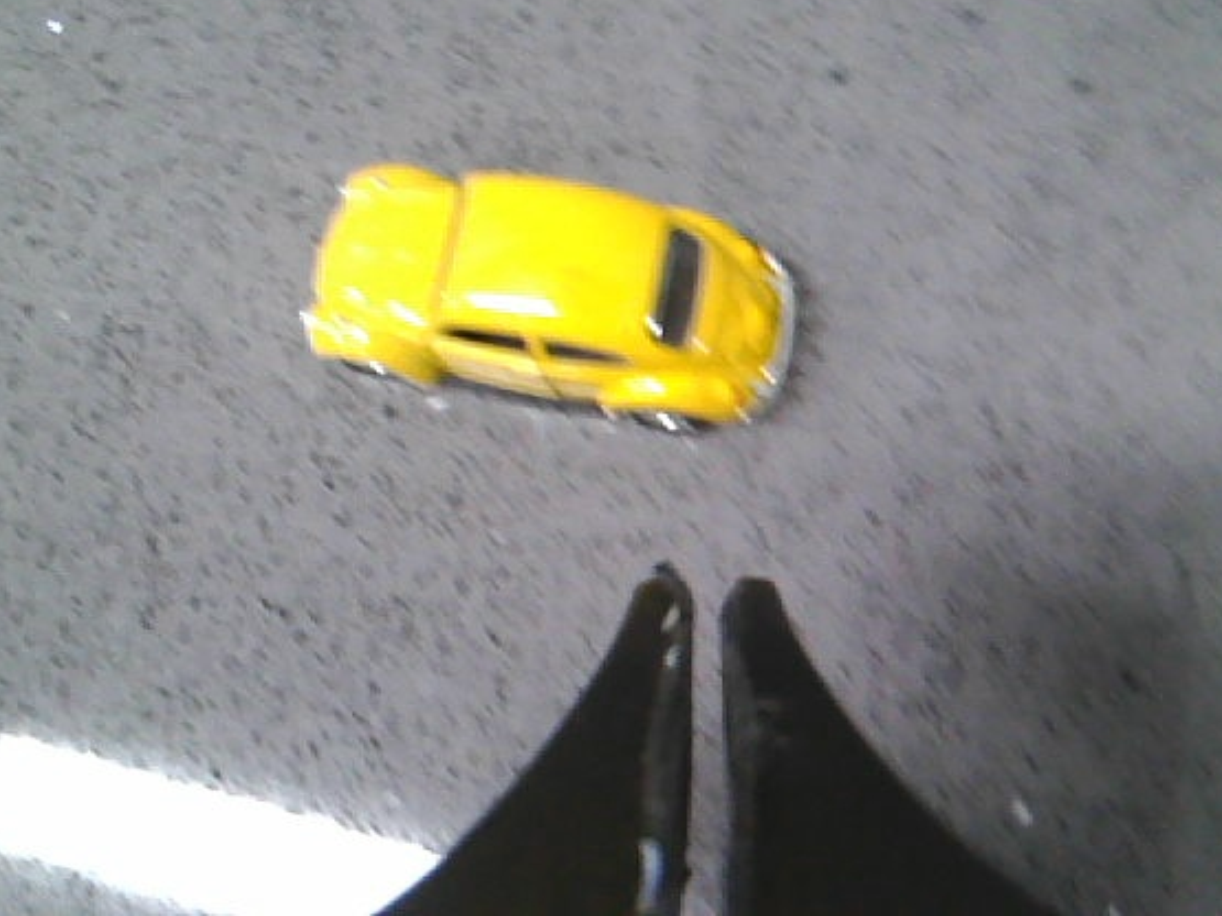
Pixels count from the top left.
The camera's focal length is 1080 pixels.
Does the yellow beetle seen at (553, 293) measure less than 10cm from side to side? Yes.
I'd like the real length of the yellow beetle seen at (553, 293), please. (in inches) 4.3in.
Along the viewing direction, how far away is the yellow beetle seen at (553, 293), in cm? 22.3cm.
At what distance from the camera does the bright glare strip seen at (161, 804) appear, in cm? 23.1cm.
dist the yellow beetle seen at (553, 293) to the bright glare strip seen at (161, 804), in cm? 13.7cm.
